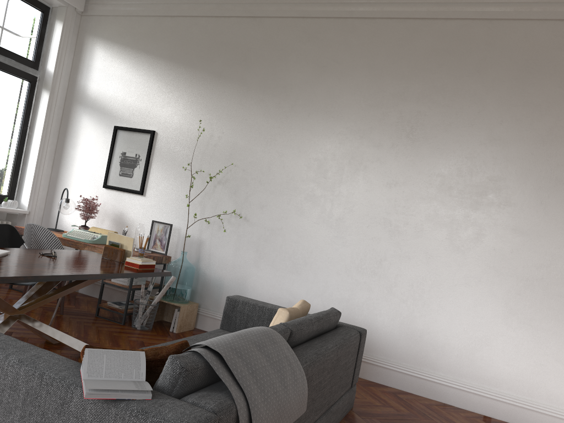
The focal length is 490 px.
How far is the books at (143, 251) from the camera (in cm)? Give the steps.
Endpoints: (135, 251), (151, 250)
Real span ~ 17.8 cm
Apparent span = sqrt((151 - 135)**2 + (251 - 250)**2) = 16 px
Depth = focal length * real span / apparent span = 490 * 17.8 / 16 = 545.1 cm
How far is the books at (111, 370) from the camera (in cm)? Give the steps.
Endpoints: (80, 373), (145, 373)
Real span ~ 24.1 cm
Apparent span = 145 - 80 = 65 px
Depth = focal length * real span / apparent span = 490 * 24.1 / 65 = 181.7 cm
